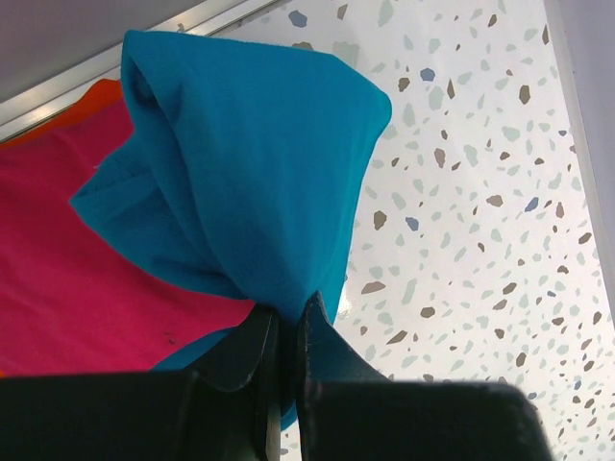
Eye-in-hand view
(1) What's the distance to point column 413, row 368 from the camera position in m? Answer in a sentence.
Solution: The depth is 0.44 m.
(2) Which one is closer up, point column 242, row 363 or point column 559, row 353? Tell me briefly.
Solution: point column 242, row 363
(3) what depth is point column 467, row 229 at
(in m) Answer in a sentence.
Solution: Its depth is about 0.41 m.
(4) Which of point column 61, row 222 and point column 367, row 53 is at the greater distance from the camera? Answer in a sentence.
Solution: It's point column 367, row 53.
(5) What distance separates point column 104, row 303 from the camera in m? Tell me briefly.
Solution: Depth: 0.28 m.
